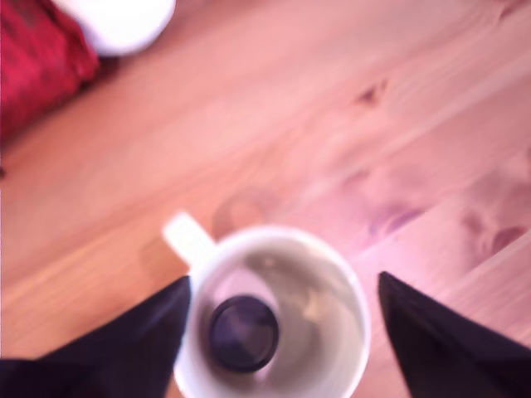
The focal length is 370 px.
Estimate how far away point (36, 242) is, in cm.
22.9
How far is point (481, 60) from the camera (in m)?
0.28
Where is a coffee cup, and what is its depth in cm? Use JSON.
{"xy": [280, 267], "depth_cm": 22.2}
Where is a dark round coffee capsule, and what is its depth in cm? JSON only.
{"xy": [244, 332], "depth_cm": 21.7}
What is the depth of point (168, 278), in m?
0.23
